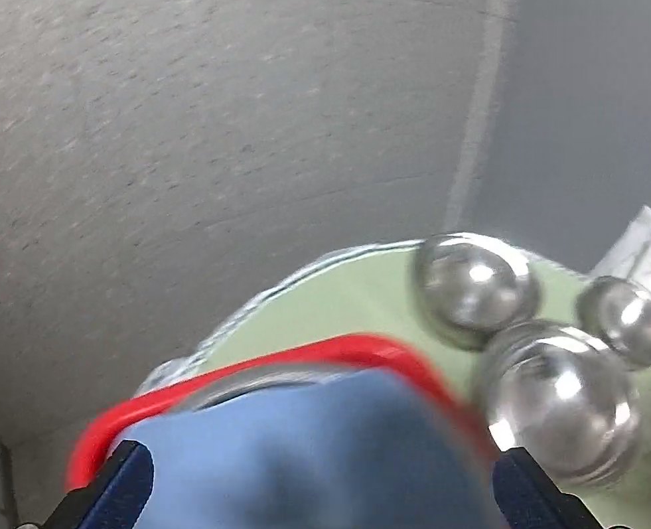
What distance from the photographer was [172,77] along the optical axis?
75.7cm

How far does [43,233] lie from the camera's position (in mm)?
753

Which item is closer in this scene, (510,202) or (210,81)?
(210,81)

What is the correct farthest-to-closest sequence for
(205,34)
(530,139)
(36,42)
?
(530,139) → (205,34) → (36,42)

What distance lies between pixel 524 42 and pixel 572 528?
3.982ft

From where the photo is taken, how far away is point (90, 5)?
0.55 metres

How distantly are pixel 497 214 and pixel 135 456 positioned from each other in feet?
4.59

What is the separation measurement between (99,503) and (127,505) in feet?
0.04

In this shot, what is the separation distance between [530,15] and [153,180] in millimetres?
1059

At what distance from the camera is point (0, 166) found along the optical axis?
1.978 feet

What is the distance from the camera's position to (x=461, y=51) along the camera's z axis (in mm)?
1185

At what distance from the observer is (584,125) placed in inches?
35.30

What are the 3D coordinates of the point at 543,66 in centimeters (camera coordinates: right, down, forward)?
(58.6, -56.2, 92.0)

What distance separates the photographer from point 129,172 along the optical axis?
825 millimetres

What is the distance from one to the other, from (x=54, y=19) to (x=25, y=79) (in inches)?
4.80

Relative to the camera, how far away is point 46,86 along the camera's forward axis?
23.12 inches

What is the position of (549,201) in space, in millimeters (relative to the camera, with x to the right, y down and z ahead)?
(673, -209, 1103)

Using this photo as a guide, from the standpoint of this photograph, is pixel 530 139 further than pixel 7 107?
Yes

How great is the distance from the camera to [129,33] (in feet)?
2.08

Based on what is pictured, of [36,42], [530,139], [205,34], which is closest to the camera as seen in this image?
[36,42]

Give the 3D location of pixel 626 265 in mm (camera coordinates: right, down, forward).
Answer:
(705, -22, 778)

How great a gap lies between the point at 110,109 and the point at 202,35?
23.9 cm
